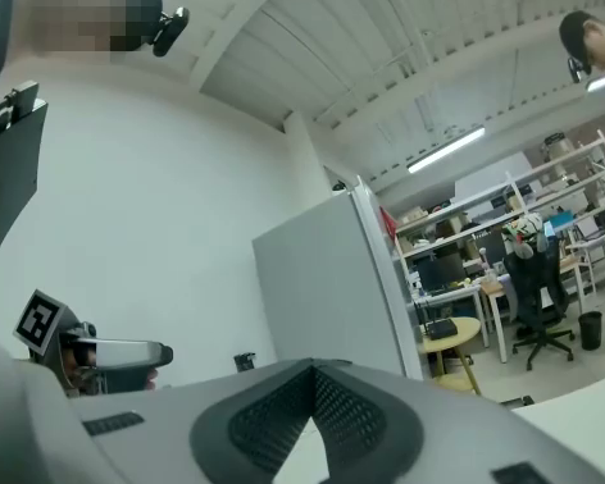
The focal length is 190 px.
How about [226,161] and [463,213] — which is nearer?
[226,161]

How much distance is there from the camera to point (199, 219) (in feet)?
2.917

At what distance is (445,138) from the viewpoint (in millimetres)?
2505

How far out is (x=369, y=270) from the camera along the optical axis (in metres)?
0.600

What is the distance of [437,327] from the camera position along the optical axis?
104.1 centimetres

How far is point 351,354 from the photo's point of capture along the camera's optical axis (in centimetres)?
59.2

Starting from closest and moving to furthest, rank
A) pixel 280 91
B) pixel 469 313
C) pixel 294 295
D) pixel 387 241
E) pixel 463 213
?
pixel 387 241 → pixel 294 295 → pixel 280 91 → pixel 469 313 → pixel 463 213

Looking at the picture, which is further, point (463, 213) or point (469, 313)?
point (463, 213)

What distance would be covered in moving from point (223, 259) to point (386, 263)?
2.365ft

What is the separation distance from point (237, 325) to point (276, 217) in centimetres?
73.5

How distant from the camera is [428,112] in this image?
6.591 feet

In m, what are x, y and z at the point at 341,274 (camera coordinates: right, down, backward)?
(0.135, 0.112, -0.651)

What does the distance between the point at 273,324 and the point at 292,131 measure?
5.744 ft

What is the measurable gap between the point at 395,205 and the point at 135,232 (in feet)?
12.858

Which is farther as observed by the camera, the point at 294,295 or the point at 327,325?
the point at 294,295

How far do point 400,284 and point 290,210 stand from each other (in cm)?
101.8

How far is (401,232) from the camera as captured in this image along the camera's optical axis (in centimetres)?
301.9

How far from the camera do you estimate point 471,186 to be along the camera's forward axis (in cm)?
313.9

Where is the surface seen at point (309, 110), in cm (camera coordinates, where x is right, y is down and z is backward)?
(6.1, -138.6, -186.9)

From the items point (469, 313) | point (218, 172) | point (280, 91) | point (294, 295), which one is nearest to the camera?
point (294, 295)

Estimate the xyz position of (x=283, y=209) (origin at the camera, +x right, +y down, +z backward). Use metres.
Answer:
(-0.132, -0.232, -1.373)

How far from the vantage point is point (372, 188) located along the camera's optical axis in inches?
136.63

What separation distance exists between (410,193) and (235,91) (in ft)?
10.480
